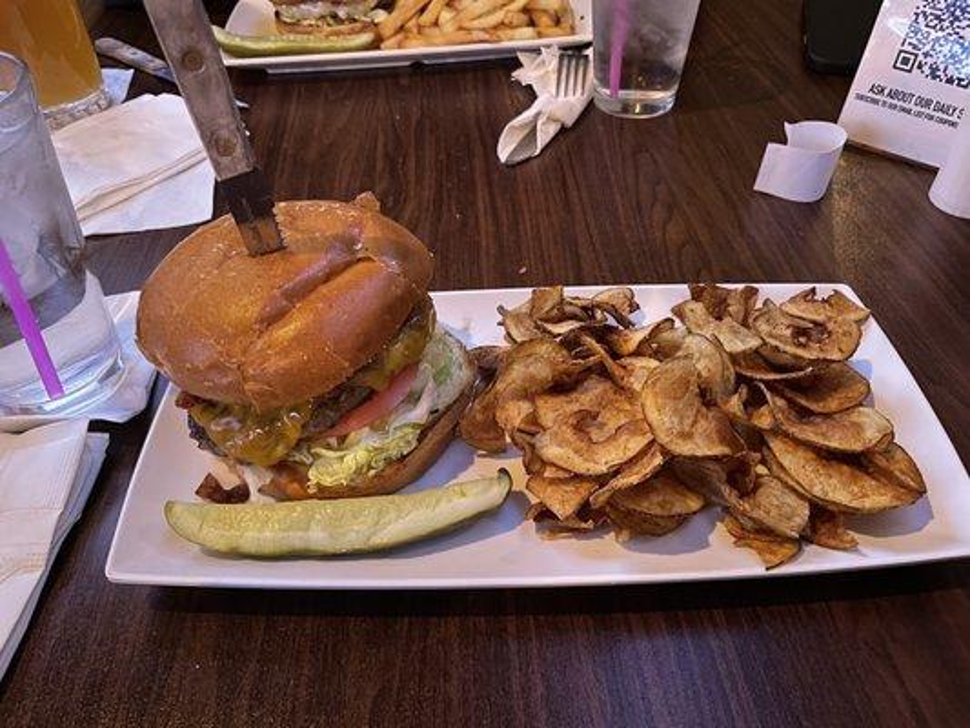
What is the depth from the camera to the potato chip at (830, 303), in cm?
30.5
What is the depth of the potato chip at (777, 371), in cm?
28.8
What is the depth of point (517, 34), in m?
0.576
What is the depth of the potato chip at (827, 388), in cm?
28.2
